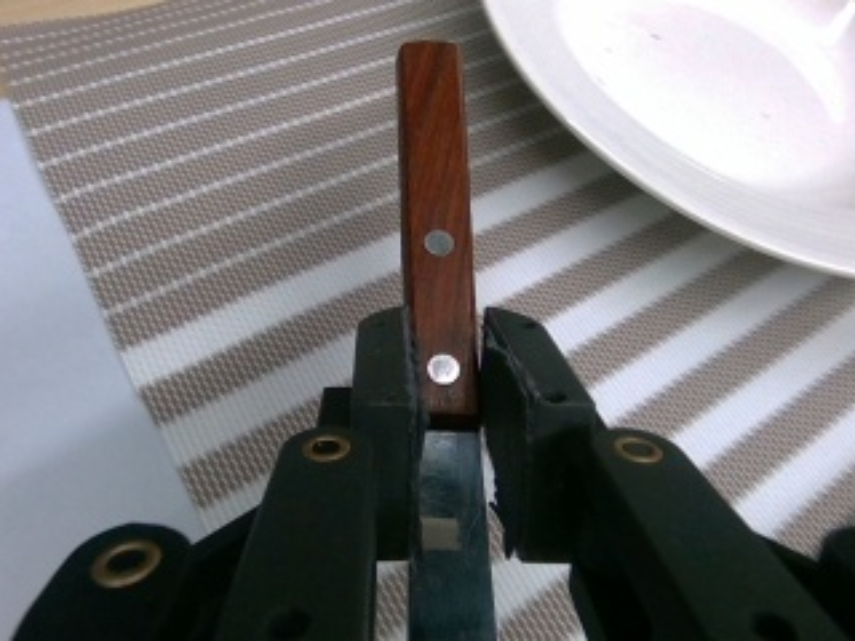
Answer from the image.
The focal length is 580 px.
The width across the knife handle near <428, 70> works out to 1.2 cm.
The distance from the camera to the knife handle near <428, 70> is 11.6 cm.
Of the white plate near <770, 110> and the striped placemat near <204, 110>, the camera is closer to the striped placemat.
